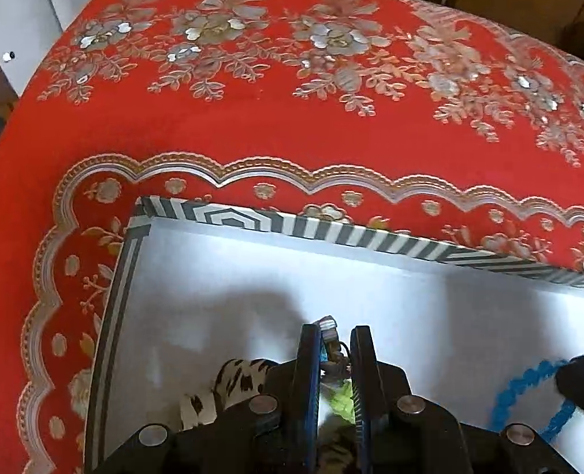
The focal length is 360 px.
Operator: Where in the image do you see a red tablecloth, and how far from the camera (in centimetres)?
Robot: [337, 118], 22.4 centimetres
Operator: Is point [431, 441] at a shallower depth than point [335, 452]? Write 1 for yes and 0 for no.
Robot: 1
